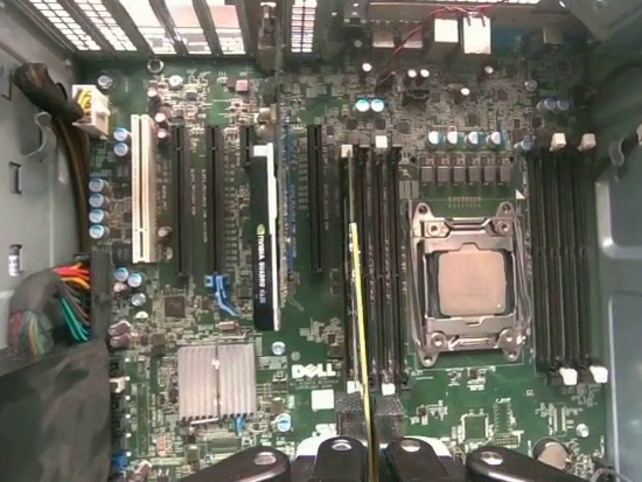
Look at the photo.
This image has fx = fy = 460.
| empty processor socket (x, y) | not in the image |
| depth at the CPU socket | 28.7 cm |
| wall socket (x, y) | no wall socket visible |
